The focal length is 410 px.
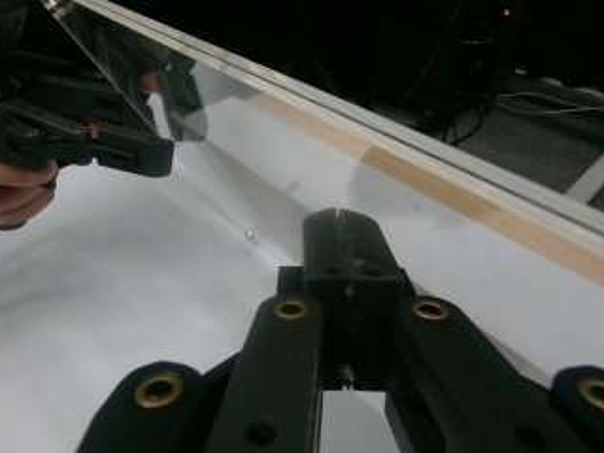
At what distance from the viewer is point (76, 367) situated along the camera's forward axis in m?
0.287

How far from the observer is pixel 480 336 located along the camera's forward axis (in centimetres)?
6.5

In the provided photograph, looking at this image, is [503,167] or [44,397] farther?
[503,167]

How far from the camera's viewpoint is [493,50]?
156.0 centimetres

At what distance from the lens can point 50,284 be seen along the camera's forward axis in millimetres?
341

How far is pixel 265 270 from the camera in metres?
0.345

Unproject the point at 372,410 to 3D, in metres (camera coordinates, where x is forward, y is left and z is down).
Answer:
(0.260, -0.045, 0.117)

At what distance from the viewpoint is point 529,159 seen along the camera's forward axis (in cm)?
152.7

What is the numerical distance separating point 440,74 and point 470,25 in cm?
22.4

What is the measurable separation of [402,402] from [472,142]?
5.637 feet

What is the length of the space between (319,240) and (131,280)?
0.955 ft

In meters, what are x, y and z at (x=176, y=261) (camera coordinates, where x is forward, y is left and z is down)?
(0.357, 0.110, 0.030)

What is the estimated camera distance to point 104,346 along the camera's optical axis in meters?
0.298

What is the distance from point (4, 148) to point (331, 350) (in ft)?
0.683

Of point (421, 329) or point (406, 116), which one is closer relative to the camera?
point (421, 329)

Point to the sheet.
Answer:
(293, 114)

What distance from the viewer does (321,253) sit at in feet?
0.294

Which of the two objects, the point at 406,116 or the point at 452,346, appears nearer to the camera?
the point at 452,346
